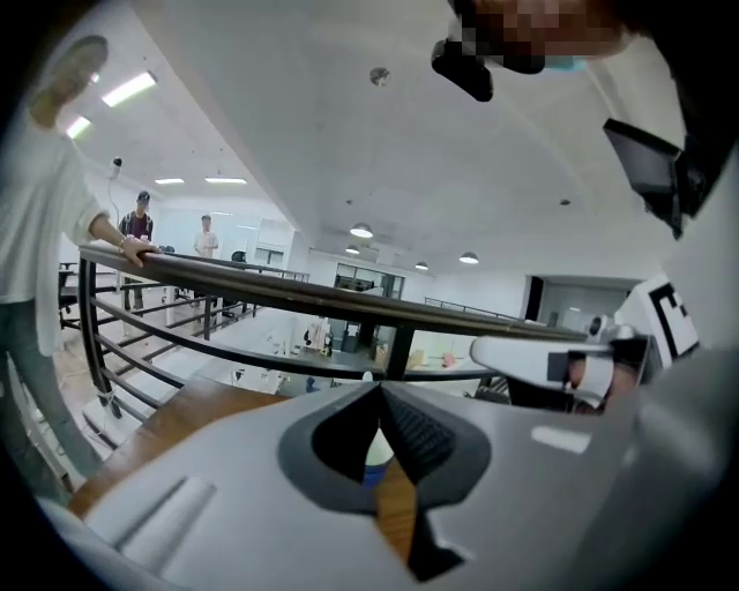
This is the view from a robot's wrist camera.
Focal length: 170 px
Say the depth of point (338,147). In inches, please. 97.5 inches
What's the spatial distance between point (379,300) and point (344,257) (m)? 6.541 metres
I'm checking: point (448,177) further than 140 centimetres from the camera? yes
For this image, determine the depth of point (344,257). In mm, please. 6729 millimetres
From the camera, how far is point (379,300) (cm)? 45.1 centimetres
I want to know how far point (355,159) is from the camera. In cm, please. 275.9 centimetres
